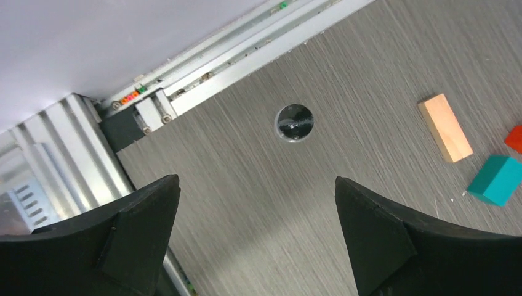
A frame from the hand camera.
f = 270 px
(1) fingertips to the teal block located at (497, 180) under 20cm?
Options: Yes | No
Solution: No
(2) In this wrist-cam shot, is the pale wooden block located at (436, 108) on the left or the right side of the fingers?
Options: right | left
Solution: right
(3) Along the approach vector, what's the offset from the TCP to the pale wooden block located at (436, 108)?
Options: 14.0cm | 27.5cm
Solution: 14.0cm
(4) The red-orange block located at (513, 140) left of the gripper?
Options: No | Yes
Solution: No
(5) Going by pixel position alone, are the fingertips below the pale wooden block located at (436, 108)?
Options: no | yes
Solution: yes
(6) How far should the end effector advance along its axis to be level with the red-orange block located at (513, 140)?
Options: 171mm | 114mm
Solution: 114mm
